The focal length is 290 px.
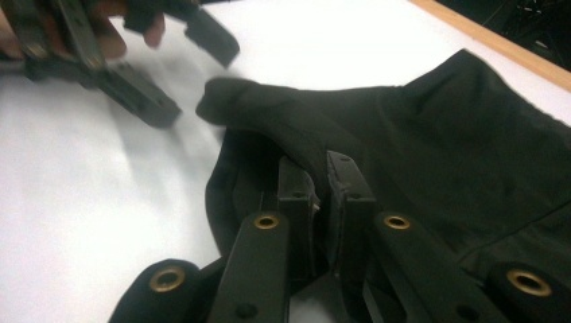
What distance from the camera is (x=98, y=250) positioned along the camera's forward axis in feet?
0.538

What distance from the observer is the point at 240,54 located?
305 mm

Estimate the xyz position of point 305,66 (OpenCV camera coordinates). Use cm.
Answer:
(2.1, -9.7, 30.0)

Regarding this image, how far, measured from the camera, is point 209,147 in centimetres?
22.0

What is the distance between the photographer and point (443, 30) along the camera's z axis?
1.248 ft

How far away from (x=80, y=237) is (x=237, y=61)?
20.6 centimetres

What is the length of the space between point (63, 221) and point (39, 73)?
8.5 centimetres

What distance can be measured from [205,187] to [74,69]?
97mm

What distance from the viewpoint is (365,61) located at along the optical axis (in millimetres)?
316

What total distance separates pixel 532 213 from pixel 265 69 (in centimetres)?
24.2

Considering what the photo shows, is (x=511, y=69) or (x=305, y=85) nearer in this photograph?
(x=305, y=85)

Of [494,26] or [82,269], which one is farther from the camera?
[494,26]

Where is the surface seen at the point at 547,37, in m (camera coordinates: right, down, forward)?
(1.380, -0.654, 1.533)

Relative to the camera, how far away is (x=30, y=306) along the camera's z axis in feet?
0.474

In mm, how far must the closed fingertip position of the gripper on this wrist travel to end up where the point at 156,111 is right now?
99

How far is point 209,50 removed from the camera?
223 millimetres

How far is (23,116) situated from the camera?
0.733 ft

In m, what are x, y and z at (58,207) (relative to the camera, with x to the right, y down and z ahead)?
(-0.139, 0.029, 0.178)

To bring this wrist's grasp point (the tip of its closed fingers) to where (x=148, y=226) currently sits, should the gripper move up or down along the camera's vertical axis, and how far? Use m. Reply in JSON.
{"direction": "down", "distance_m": 0.033}

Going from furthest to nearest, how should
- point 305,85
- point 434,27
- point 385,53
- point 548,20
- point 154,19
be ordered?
point 548,20 > point 434,27 > point 385,53 > point 305,85 > point 154,19

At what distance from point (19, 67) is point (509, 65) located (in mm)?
504

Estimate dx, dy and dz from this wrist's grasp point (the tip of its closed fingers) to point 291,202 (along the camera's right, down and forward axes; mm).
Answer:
(-7, 5, -34)

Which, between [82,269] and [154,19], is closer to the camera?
[82,269]

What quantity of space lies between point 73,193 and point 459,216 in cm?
24.8

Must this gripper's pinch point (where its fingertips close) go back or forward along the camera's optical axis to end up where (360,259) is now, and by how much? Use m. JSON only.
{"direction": "back", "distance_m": 0.033}

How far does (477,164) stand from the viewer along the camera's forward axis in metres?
0.213

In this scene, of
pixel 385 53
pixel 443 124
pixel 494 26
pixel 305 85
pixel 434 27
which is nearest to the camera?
pixel 443 124
